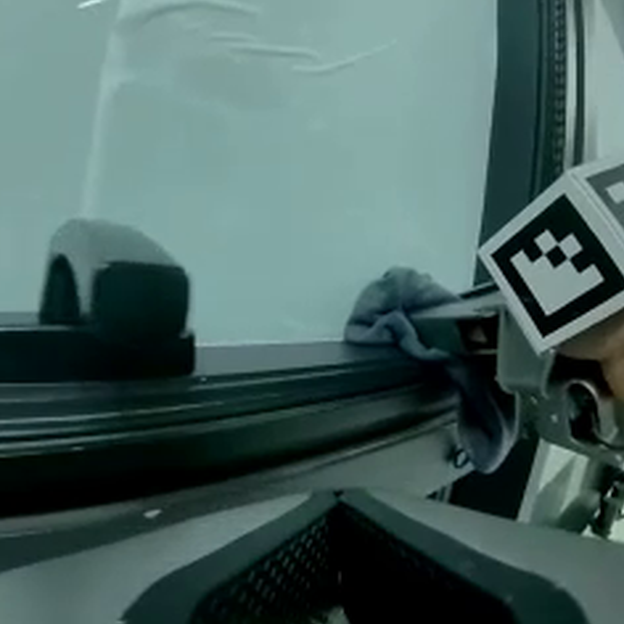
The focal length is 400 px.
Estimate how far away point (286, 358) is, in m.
0.24
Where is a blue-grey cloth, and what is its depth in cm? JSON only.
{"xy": [379, 318], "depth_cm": 30.8}
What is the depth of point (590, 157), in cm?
39.9
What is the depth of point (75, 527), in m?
0.13
